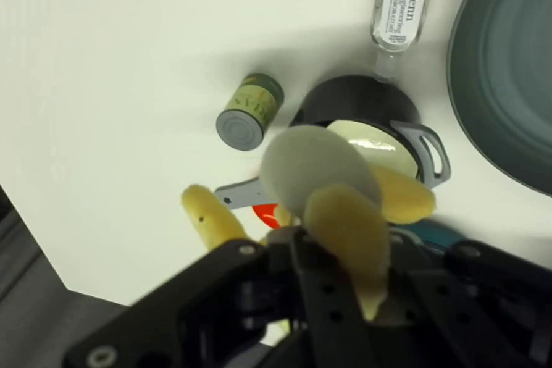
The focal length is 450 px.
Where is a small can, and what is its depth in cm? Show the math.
Position in the image: (250, 111)
Opposite edges: (230, 146), (268, 76)
Size in pixels = √((268 - 230)² + (146 - 76)²) = 80 px
True size ≈ 7.2 cm
Distance = focal length · true size / size in pixels = 450 · 7.2 / 80 = 40.5 cm
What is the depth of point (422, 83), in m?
0.358
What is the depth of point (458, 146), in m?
0.385
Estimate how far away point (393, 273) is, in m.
0.111
